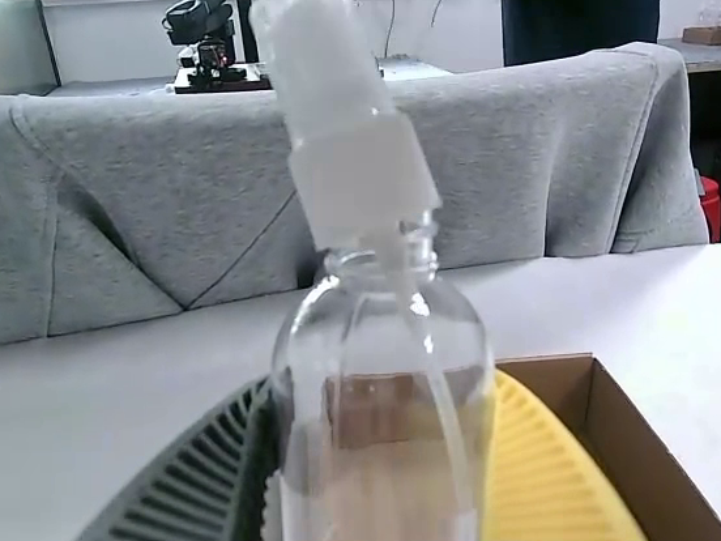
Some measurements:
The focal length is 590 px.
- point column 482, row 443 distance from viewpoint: 103 mm
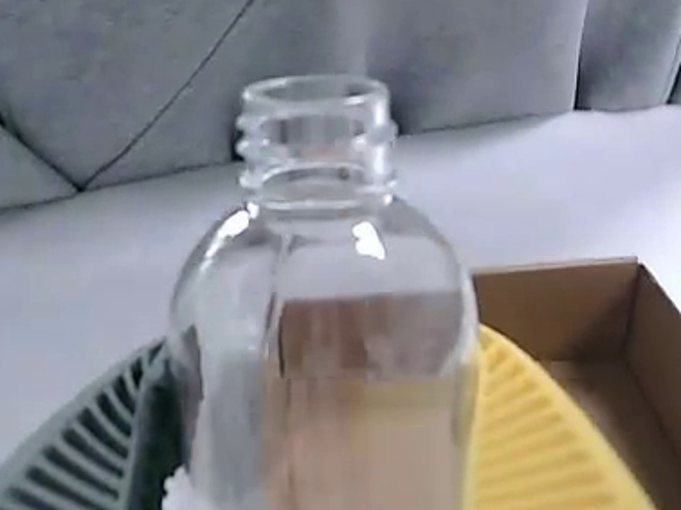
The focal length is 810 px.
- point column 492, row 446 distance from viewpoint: 104 mm
